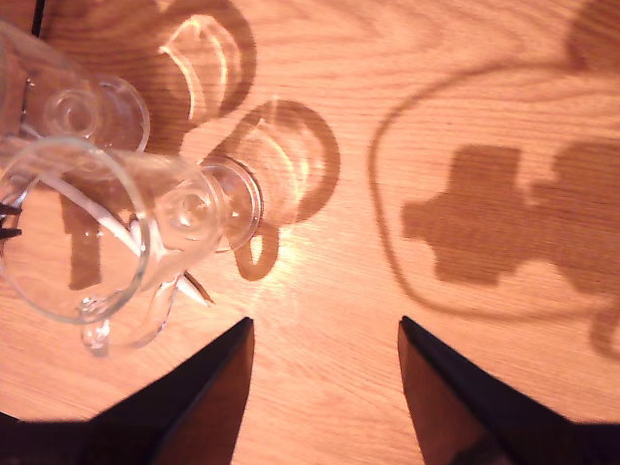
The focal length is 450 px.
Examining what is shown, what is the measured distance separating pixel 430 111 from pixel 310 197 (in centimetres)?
7.6

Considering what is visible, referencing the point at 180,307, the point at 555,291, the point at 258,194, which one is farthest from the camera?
the point at 180,307

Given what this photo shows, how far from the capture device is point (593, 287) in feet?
0.717

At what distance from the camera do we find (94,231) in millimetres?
285

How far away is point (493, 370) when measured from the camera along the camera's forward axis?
23.6 cm

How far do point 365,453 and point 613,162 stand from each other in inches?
7.88

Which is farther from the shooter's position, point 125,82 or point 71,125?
point 125,82

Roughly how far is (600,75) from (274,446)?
26.3 cm

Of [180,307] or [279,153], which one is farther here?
[180,307]

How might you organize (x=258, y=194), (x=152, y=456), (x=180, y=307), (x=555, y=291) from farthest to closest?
(x=180, y=307)
(x=258, y=194)
(x=555, y=291)
(x=152, y=456)

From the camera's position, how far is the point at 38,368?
31.1 centimetres

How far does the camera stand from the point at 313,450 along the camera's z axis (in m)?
0.268

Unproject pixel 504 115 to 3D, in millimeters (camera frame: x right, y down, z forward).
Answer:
(94, -57, 219)

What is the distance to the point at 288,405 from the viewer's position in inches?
10.57

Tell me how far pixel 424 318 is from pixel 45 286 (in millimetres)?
241

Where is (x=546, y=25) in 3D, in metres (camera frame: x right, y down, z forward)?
(0.110, -0.096, 0.209)

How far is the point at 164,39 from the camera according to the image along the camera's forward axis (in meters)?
0.257

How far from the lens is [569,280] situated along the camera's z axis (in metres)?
0.221

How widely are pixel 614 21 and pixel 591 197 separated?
0.080m

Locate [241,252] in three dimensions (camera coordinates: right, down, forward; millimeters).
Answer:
(-40, 12, 263)

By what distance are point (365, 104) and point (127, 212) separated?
0.509 ft

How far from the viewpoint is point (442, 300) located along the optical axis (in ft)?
0.779

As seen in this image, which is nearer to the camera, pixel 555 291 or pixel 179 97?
pixel 555 291
